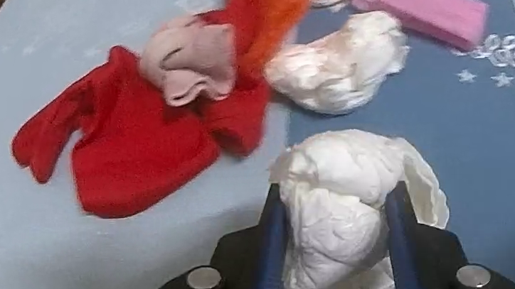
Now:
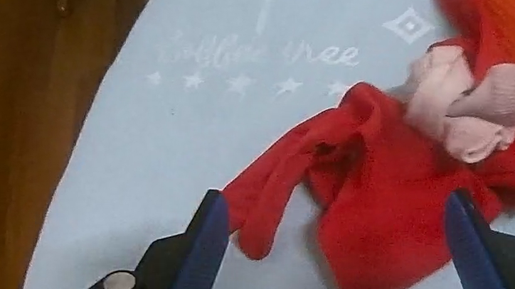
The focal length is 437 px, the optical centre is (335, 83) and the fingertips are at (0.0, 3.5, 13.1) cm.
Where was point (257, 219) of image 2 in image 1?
[35, 151]
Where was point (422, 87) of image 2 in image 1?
[148, 46]
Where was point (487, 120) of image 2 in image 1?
[197, 72]
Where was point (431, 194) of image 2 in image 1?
[160, 135]
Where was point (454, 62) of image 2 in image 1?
[184, 27]
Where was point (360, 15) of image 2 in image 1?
out of view
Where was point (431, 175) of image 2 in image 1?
[161, 119]
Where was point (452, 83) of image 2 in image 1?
[171, 42]
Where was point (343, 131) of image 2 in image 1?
[102, 83]
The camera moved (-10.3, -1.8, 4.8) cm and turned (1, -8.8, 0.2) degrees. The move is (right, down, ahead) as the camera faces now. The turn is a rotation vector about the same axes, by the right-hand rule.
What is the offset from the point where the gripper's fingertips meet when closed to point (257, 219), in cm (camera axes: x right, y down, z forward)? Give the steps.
Same point in image 1: (35, 151)
Lens distortion: too large to triangulate
Estimated depth ≈ 18.4 cm
Right of the camera ≈ -3.5 cm
Down from the camera ≈ 6.0 cm
From the fingertips = (right, down, depth) - fingertips = (-3.5, 6.0, 18.4) - (0.0, 3.5, 13.1) = (-3.5, 2.5, 5.3) cm
Between the fingers? no
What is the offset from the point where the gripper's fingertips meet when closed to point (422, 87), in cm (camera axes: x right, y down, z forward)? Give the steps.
Same point in image 1: (148, 46)
Lens distortion: too large to triangulate
Estimated depth ≈ 18.3 cm
Right of the camera = (x - centre x) × depth / focal length = (422 - 335) × 18.3 / 437 = 3.6 cm
Down from the camera = (y - centre y) × depth / focal length = (87 - 83) × 18.3 / 437 = 0.2 cm
From the fingertips = (right, down, depth) - fingertips = (3.6, 0.2, 18.3) - (0.0, 3.5, 13.1) = (3.6, -3.3, 5.2) cm
Between the fingers? no
